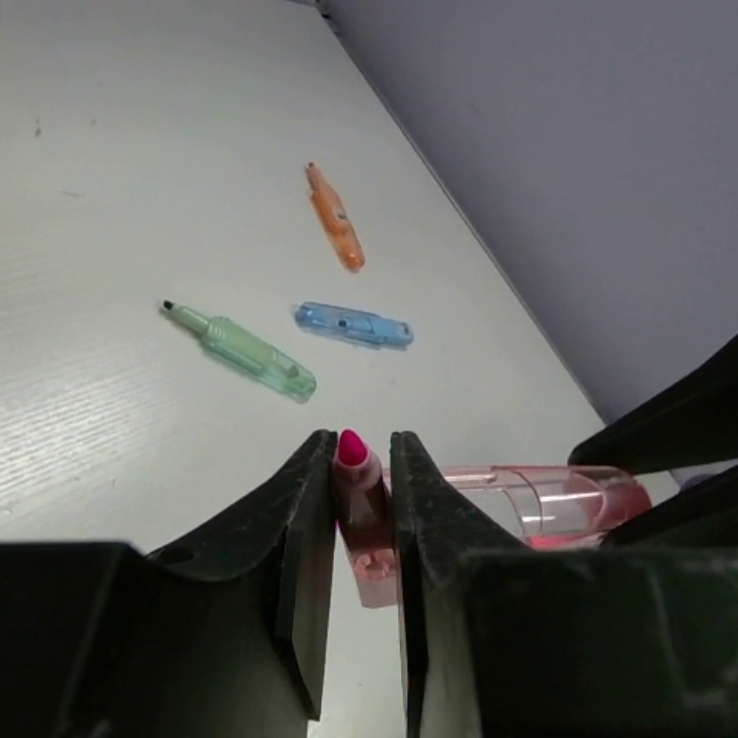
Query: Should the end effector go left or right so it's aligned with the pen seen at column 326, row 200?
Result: left
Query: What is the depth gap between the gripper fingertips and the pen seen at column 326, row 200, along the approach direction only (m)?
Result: ~0.392 m
